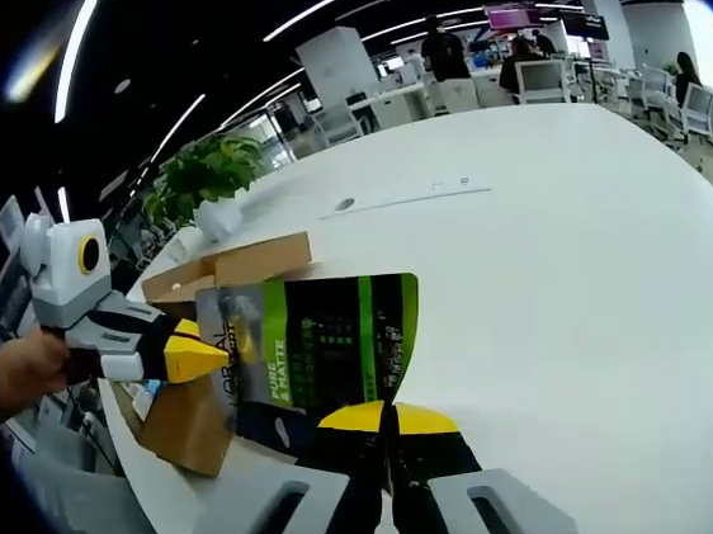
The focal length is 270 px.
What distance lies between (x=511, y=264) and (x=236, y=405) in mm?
261

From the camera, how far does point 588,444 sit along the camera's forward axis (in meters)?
0.086

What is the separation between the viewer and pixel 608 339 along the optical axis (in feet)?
0.403

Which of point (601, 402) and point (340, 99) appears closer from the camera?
point (601, 402)

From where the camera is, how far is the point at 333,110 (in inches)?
112.65

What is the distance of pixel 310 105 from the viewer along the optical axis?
4.969 m

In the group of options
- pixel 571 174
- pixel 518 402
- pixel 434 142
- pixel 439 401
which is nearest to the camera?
pixel 518 402

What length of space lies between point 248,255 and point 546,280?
0.904 feet

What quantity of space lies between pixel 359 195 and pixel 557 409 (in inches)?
17.67

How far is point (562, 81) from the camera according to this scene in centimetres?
134.2

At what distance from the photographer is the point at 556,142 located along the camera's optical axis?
36.1 cm

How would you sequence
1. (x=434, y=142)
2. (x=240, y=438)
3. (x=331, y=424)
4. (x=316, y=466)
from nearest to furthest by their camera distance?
1. (x=316, y=466)
2. (x=331, y=424)
3. (x=240, y=438)
4. (x=434, y=142)

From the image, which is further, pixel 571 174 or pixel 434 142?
pixel 434 142

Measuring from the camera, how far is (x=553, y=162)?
31.5cm

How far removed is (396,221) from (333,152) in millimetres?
705

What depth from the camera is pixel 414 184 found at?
43.1 centimetres

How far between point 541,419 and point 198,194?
2.492 feet

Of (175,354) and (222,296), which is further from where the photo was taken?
(222,296)

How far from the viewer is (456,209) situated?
324mm

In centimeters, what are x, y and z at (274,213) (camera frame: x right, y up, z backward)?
(-20.6, 13.3, -64.4)

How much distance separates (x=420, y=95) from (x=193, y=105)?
4397 mm

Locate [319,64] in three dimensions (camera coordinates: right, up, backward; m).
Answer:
(-0.864, 3.983, -4.145)

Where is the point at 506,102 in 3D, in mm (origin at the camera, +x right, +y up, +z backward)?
(1478, 1735, -2059)
